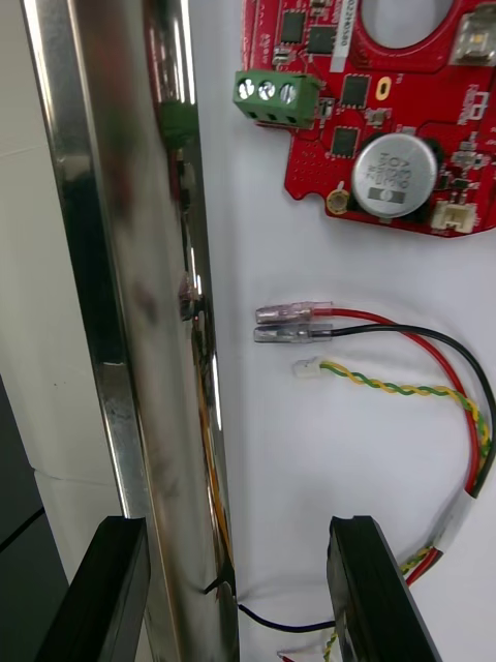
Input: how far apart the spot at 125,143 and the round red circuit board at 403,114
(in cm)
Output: I get 6.2 centimetres.
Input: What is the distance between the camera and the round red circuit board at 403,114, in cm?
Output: The depth is 8.9 centimetres.
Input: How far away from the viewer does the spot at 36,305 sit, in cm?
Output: Its depth is about 14.2 centimetres.
